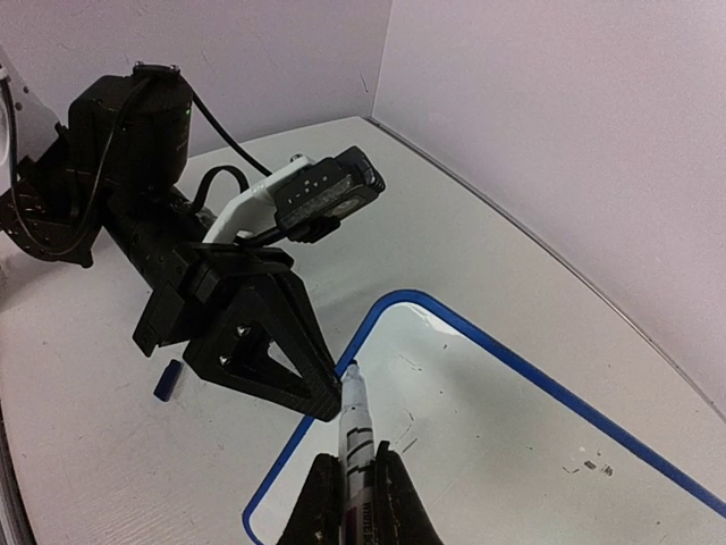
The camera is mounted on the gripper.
Of the two, point (56,363) and point (289,157), which is closest to the camera?
Point (56,363)
From this vantage point, how far off is the white marker at (359,432), in cm?
10.2 centimeters
In terms of distance from the camera, by what margin does point (605,323) exceed point (250,510), in cm?
21.6 centimeters
Find the depth of point (245,169). Report lengths in cm.
57.8 centimeters
Please verify whether the lens is less than 100 centimeters from point (456,84).
Yes
Estimate the camera's range to point (186,59). Report lengths in cm.
49.3 centimeters
how far apart point (456,84) and the white marker at (359,432)
Report lengths in cm.
64.8 centimeters
